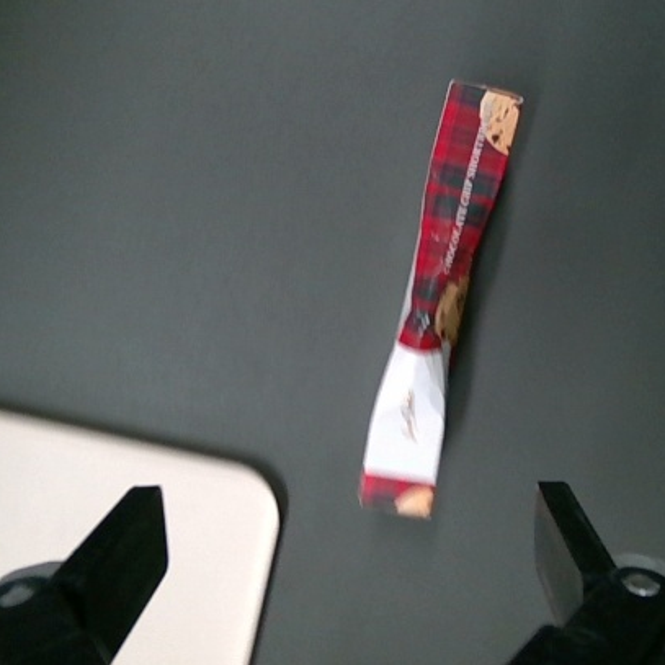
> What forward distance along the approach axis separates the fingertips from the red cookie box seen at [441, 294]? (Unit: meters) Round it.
0.22
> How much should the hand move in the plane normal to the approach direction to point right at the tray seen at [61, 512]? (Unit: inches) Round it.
left by 9, down by 6
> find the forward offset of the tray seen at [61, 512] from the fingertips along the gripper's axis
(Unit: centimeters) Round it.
27
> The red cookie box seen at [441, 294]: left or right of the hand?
right
